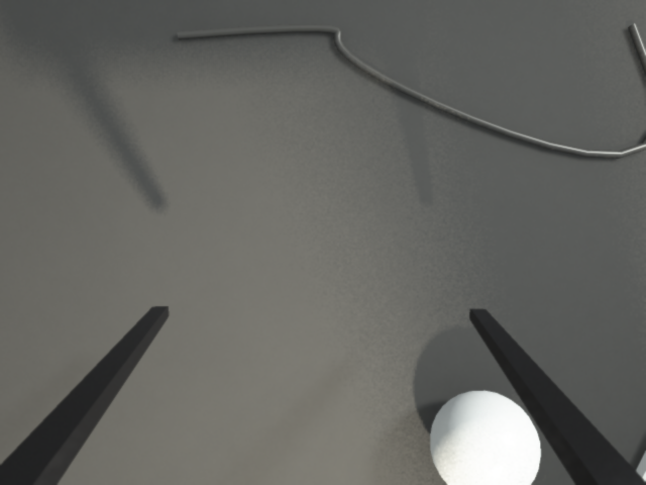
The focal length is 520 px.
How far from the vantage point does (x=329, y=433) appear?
21.7cm

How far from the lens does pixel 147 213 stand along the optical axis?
220mm

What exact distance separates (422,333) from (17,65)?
0.675ft

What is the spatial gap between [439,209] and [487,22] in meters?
0.086

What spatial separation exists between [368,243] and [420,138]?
0.165ft

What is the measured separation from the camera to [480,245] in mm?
224

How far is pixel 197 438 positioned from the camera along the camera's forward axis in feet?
0.705

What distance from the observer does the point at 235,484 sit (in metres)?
0.214

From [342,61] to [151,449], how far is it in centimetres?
18.1

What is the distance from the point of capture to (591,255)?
0.225 meters

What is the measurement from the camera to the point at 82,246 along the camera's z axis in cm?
21.8

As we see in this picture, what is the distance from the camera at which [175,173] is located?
222mm

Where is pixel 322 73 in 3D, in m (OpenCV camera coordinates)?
(0.000, -0.073, 0.226)

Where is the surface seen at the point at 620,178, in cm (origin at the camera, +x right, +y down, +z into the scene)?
(12.9, -2.8, 22.7)
